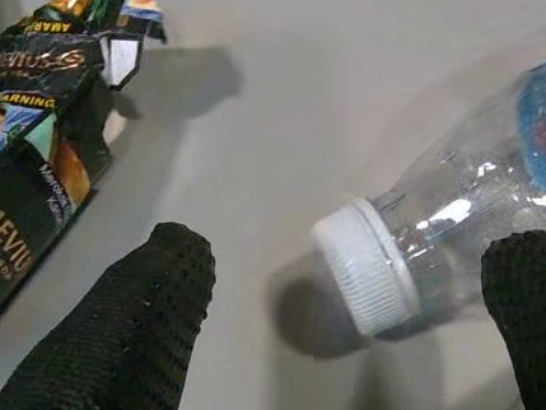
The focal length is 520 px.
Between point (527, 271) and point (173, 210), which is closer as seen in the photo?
point (527, 271)

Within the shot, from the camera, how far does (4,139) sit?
0.163 metres

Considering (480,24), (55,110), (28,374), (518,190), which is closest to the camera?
(28,374)

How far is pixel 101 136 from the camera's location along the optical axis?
6.68 inches

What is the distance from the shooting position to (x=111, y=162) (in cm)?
19.2

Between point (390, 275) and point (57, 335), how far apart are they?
78mm

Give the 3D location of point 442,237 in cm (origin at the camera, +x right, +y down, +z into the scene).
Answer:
(4.2, 0.8, 12.6)

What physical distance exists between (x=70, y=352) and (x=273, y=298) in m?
0.094

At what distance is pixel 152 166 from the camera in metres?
0.189

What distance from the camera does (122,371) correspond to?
63mm

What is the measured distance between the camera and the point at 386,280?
0.123 meters

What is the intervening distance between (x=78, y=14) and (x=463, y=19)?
14.4 centimetres

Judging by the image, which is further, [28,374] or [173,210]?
[173,210]

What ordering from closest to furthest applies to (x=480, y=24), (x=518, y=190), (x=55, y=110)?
1. (x=518, y=190)
2. (x=55, y=110)
3. (x=480, y=24)

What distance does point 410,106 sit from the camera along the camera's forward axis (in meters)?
0.186

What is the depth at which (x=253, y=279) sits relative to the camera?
158mm

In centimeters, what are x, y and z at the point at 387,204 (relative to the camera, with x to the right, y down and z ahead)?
(3.0, 0.0, 13.4)

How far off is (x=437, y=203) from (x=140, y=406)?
88mm

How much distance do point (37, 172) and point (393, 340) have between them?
110 mm

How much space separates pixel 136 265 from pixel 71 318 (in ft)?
0.047

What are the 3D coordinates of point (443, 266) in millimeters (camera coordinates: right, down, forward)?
(43, 16, 127)

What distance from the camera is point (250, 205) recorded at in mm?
173

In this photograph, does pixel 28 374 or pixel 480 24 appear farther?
pixel 480 24
